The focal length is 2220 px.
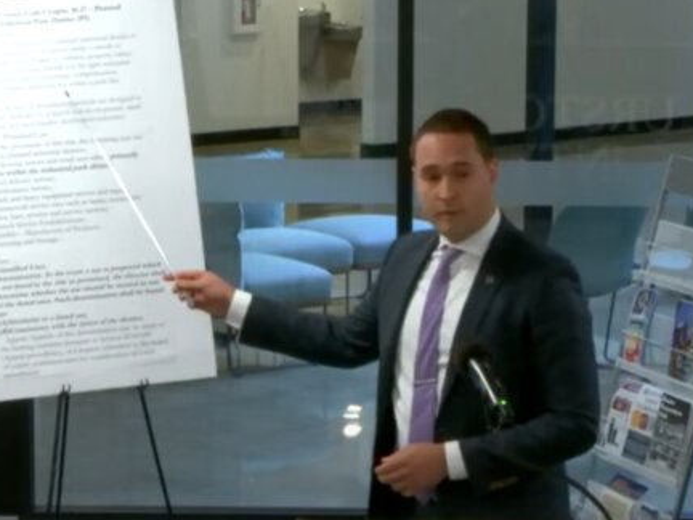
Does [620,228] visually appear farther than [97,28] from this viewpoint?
Yes

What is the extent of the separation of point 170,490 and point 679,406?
1.93 metres

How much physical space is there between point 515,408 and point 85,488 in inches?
141

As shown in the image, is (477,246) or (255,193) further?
(255,193)

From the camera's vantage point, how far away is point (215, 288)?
491 cm

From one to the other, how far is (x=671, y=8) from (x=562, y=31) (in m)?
0.37

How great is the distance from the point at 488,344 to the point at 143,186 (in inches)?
43.6

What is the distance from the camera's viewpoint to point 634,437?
697 cm

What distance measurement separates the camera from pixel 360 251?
7.44m

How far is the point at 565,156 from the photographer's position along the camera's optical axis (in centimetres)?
734

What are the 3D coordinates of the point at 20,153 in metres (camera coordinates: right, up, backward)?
(-0.74, 0.24, -5.07)

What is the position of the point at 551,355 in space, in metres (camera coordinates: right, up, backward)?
(0.41, -0.19, -4.40)

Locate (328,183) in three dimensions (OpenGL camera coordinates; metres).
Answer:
(-0.06, 0.25, -7.39)

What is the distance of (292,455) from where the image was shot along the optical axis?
7746 mm

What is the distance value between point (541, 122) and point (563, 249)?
428mm

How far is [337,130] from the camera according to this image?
7.35 metres

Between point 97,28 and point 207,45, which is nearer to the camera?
point 97,28

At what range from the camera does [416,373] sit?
4531mm

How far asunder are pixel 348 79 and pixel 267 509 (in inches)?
60.5

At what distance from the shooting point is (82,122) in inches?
200

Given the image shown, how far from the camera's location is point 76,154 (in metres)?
5.08
